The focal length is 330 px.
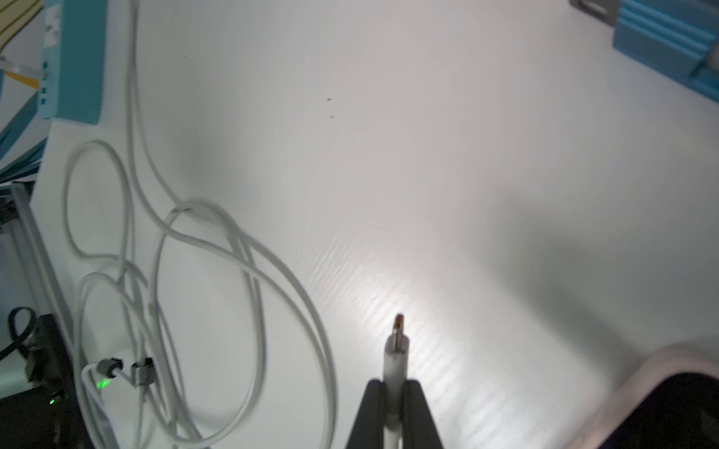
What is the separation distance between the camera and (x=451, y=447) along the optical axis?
144mm

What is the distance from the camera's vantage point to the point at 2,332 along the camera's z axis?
0.509m

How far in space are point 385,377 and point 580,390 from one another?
7.6 cm

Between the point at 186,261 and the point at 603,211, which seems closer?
the point at 603,211

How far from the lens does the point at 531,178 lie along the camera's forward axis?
123 millimetres

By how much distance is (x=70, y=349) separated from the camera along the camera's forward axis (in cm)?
38.4

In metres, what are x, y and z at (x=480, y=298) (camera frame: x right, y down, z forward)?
(0.051, 0.028, 0.135)

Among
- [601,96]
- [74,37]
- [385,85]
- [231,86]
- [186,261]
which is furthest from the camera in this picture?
[74,37]

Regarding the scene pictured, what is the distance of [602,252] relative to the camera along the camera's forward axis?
110 millimetres

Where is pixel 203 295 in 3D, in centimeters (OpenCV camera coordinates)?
(-10.7, 4.5, 24.7)

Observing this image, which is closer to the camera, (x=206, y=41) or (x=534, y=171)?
(x=534, y=171)

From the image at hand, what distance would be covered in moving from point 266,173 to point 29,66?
43.5cm

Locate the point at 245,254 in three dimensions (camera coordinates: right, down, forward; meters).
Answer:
(-0.071, 0.017, 0.220)

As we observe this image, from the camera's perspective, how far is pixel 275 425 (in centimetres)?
20.7

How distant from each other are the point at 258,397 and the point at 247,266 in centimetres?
7.6

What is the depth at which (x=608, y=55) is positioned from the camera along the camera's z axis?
0.107 m

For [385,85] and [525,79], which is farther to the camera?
[385,85]

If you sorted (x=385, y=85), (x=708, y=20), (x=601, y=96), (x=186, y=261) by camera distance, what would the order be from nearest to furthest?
(x=708, y=20) < (x=601, y=96) < (x=385, y=85) < (x=186, y=261)

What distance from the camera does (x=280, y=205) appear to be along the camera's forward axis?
202 mm

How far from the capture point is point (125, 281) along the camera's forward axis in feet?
1.008

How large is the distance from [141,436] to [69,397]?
0.121 m

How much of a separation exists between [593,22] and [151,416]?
369 millimetres

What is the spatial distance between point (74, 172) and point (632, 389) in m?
0.485
